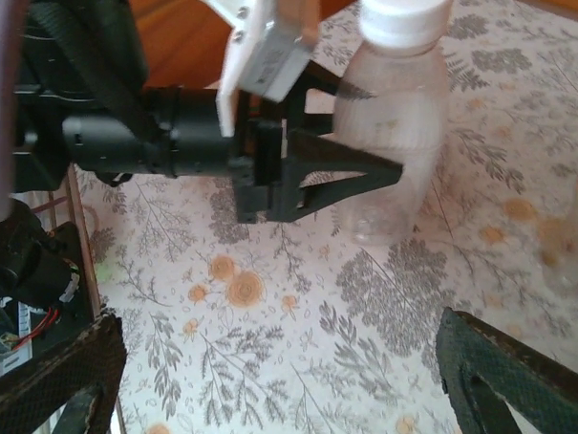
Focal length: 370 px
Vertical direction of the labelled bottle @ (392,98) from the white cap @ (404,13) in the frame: down
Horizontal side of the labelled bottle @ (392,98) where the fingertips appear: left
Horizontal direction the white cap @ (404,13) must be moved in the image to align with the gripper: left.
